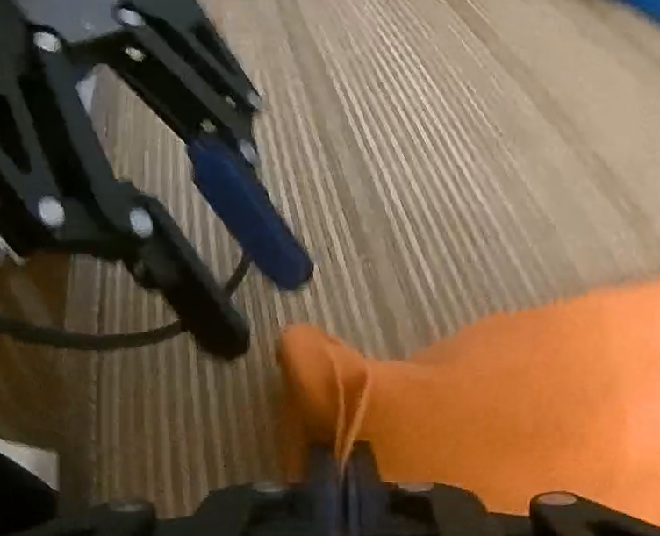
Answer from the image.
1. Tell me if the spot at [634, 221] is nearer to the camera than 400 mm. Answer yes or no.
Yes
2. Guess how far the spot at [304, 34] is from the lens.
452 mm
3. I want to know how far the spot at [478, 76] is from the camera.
395 mm
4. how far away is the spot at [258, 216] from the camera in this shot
198 mm
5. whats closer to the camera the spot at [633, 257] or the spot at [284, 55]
The spot at [633, 257]
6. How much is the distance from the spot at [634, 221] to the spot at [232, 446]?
207 mm
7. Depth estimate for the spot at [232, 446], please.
217 mm
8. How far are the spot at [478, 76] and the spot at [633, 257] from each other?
178 mm
